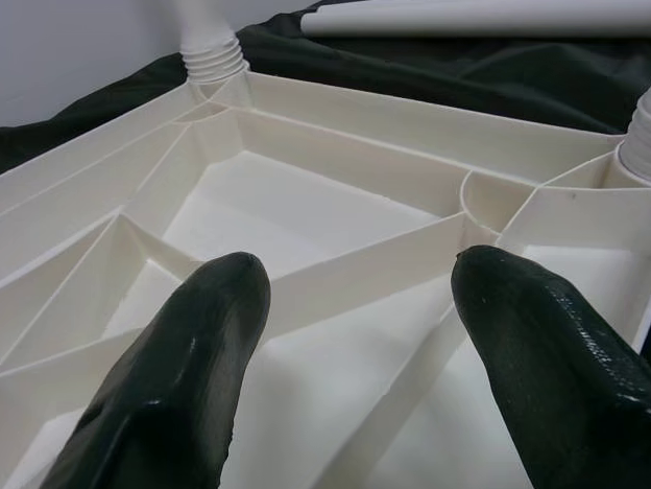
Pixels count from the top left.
Any idea how far the surface at (547, 135) is from the surface at (52, 381) (centimetres)? Round it. Digits only. 25
How far is the surface at (279, 78) from me, looking through this camera (centimetres)? Round it. Digits only. 32
depth from camera for the surface at (416, 409)
[centimetres] Round it. Digits only. 14
If you measured straight from the surface at (427, 363) to the surface at (279, 78) with a ruler, what would you get (centimetres)? Round it. Digits only. 26
How far does the surface at (52, 381) lie from the point of view of this shot (centimetres)? Round it. Digits only. 16
Please tell me the depth of the surface at (547, 135) as seen from the camera. [centimetres] Round it. Digits only. 21
The surface at (416, 409) is how far from the surface at (412, 46) (centimetres)? Round it. Digits only. 37
From this vantage point, how far off is the surface at (427, 363) (centimetres)? Round it. Digits only. 14
